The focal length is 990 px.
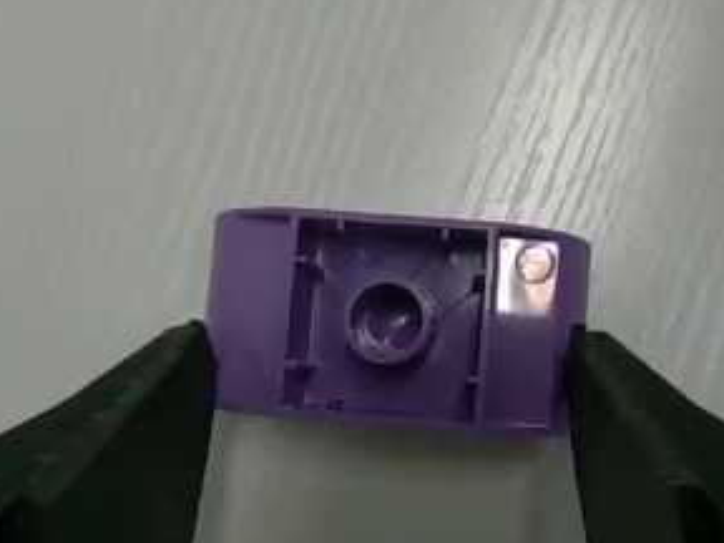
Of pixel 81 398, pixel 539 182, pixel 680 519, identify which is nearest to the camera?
pixel 680 519

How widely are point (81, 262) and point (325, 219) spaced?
0.050 meters

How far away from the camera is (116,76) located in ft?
0.580

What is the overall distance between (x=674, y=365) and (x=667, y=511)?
0.072 meters

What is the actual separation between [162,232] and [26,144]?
1.17 inches

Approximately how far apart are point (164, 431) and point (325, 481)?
0.039 metres

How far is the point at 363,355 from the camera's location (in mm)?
145

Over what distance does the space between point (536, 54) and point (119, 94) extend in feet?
0.242

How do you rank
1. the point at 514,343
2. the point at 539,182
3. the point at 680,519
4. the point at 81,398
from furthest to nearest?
the point at 539,182 > the point at 514,343 > the point at 81,398 > the point at 680,519

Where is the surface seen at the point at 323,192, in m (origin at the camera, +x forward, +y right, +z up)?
(0.170, -0.007, 0.014)

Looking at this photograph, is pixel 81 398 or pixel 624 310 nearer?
pixel 81 398

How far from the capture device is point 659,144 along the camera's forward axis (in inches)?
6.49

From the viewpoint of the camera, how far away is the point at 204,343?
0.153 meters

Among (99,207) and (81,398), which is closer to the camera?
(81,398)

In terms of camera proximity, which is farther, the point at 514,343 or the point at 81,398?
the point at 514,343

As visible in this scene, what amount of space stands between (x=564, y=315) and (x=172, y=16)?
89 millimetres

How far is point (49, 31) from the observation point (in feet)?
0.588

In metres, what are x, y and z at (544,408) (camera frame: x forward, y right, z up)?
(0.142, 0.026, -0.020)

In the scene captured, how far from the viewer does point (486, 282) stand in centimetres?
14.3

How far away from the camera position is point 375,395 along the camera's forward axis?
0.147 m

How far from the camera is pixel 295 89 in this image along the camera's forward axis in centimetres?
17.3

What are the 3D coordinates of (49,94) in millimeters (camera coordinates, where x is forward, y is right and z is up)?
(178, -55, 32)

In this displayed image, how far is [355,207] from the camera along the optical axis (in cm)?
16.9
